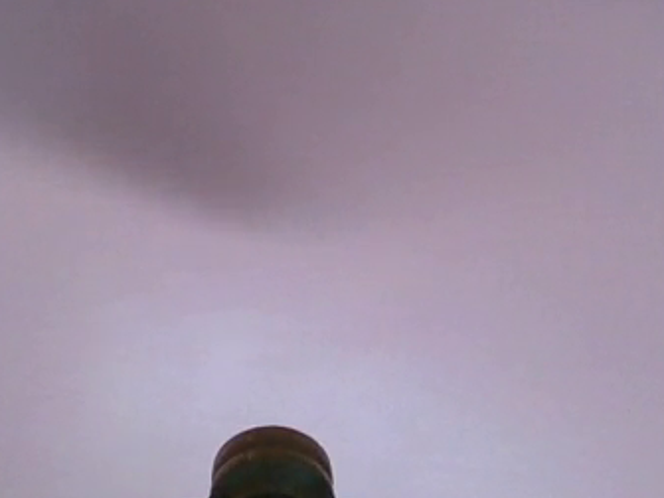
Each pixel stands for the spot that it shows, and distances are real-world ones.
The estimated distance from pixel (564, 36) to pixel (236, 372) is 7.9 centimetres.
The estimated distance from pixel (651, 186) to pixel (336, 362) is 6.3 centimetres.
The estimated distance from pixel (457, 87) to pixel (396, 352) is 4.9 centimetres.
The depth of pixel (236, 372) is 14.0 centimetres.
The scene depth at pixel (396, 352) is 14.4 centimetres.
